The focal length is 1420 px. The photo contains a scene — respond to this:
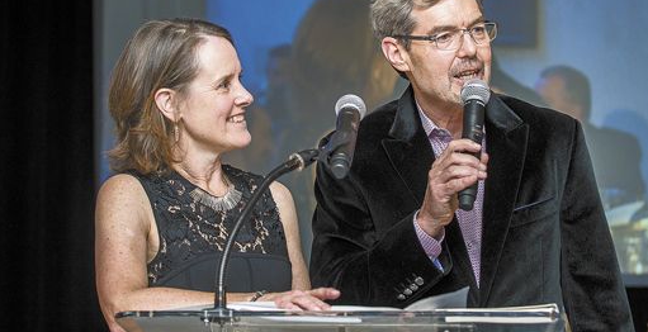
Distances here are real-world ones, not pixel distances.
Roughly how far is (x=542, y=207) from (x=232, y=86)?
2.42 ft

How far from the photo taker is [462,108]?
2.86 metres

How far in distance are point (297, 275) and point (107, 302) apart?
450 millimetres

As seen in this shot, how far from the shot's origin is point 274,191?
3205 mm

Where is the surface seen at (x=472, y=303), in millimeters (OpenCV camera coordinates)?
(287, 266, 2735)

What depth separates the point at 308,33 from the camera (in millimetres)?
7673

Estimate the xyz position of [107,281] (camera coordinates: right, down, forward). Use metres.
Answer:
(-0.45, 0.24, 2.93)

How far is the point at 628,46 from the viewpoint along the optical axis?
7.63 meters

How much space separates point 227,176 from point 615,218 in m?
4.73

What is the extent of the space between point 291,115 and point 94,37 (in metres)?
1.18

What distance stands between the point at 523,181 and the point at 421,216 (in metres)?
0.33

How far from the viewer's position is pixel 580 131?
9.52 ft

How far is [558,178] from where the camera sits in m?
2.83

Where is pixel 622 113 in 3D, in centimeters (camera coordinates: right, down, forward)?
(161, -28, 762)

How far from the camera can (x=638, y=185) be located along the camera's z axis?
7550mm

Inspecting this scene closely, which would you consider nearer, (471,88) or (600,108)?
(471,88)

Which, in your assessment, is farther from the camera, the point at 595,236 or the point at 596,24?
the point at 596,24

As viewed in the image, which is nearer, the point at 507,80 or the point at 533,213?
the point at 533,213

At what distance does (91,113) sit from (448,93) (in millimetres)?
5252

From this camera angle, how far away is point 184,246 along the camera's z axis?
119 inches

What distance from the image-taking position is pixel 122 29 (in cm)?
774
